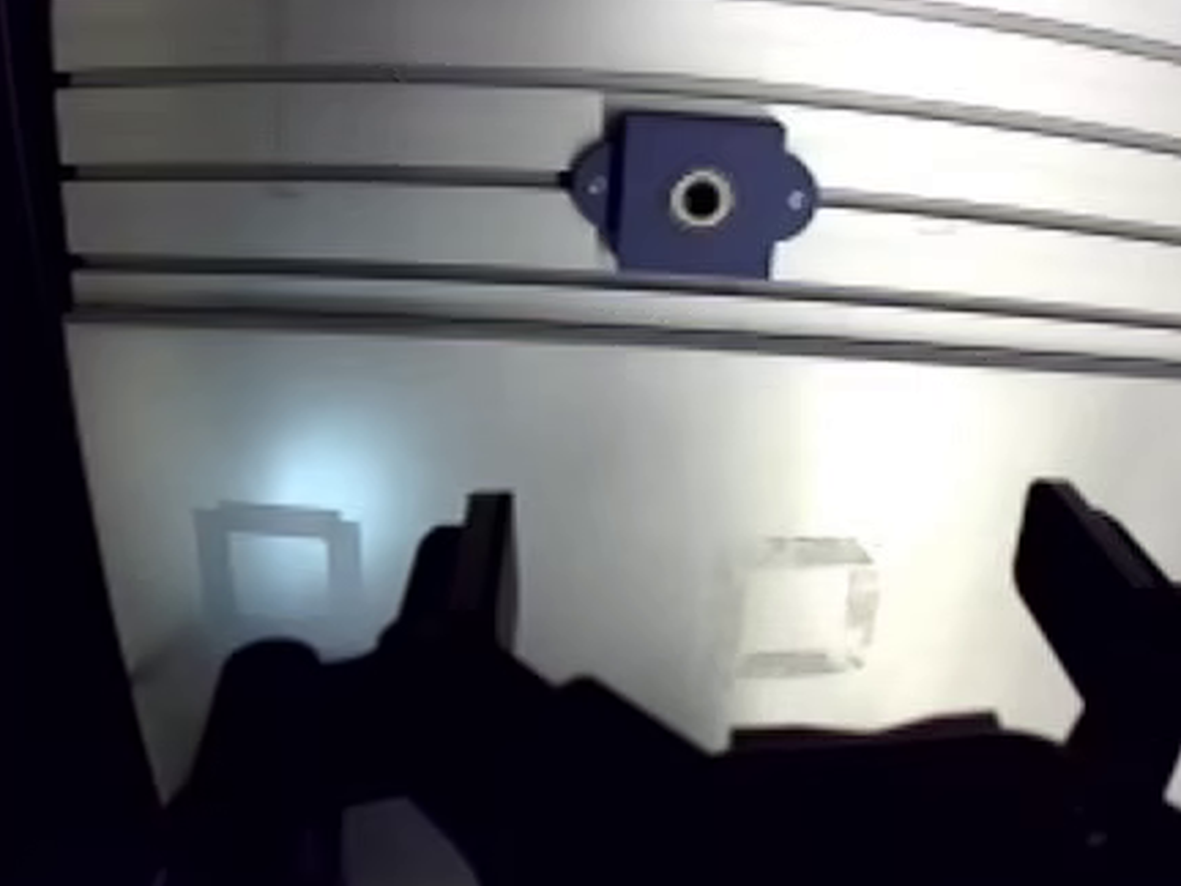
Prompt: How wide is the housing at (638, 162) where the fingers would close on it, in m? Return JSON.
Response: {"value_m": 0.077}

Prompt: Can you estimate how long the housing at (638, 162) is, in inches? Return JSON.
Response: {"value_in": 4.9}

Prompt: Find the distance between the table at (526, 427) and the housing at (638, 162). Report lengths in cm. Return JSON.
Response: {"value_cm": 15.2}

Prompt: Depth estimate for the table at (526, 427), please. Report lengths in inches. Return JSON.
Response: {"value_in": 21.5}

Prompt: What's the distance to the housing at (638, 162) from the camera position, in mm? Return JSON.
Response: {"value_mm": 478}

